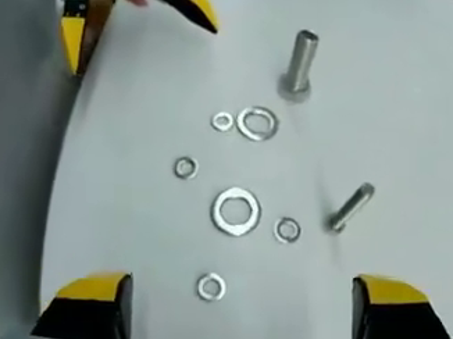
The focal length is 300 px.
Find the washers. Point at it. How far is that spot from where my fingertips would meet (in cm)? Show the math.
Where the fingertips would meet: at (238, 285), depth ≈ 12.5 cm
Washers: at (234, 211), depth ≈ 20.5 cm
Forward = object depth - fingertip depth = 20.5 - 12.5 = 8.0 cm
Right of the fingertips ≈ -0.1 cm
Down from the fingertips ≈ -1.8 cm
Straight-line distance = sqrt(forward^2 + right^2 + down^2) = sqrt(8.0^2 + (-0.1)^2 + (-1.8)^2) = 8.2 cm
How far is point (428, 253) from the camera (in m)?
0.188
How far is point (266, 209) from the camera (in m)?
0.208
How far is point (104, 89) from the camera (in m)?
0.268
